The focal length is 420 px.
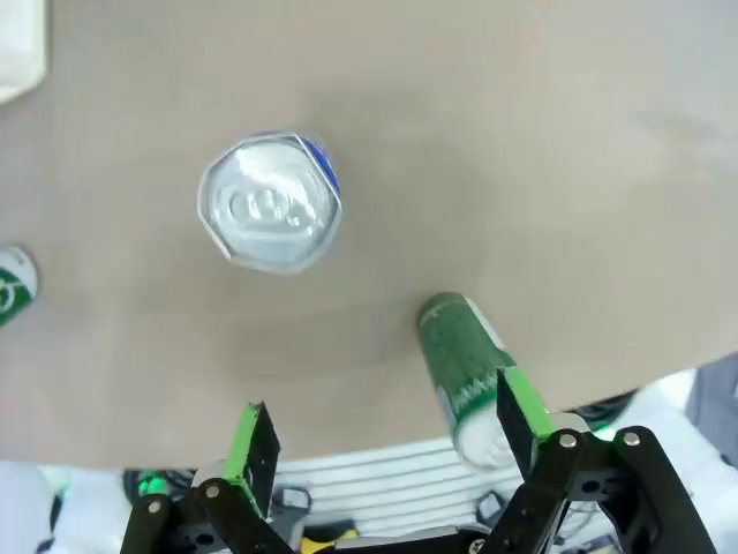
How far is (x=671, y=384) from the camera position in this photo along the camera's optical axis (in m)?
0.520

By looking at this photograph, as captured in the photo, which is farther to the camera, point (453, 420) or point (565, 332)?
point (565, 332)

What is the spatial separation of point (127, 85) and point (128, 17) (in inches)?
2.09

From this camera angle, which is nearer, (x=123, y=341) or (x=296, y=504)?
(x=123, y=341)

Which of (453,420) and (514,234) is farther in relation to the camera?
(514,234)

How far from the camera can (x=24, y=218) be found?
0.253 metres

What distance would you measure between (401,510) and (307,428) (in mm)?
320

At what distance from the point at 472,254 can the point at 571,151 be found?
11.4cm

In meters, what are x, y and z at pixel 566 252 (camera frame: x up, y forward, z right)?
(0.026, 0.314, 0.160)

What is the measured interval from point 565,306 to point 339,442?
0.749 feet

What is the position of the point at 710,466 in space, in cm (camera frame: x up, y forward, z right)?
(-23.1, 36.2, 43.1)

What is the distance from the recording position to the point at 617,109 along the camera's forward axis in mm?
279

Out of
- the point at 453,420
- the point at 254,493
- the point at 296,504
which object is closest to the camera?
the point at 254,493

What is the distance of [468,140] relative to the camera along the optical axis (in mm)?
278

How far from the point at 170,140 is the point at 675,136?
418 mm

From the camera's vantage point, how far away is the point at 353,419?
34.2 cm

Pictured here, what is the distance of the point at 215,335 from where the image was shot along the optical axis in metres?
0.304

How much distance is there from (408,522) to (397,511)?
34mm

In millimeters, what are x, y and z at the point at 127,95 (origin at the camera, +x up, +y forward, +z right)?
(132, 238, -170)

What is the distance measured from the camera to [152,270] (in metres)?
0.282

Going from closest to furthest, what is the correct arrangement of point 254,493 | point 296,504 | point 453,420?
point 254,493
point 453,420
point 296,504

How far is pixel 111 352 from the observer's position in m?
0.299

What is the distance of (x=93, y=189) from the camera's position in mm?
256
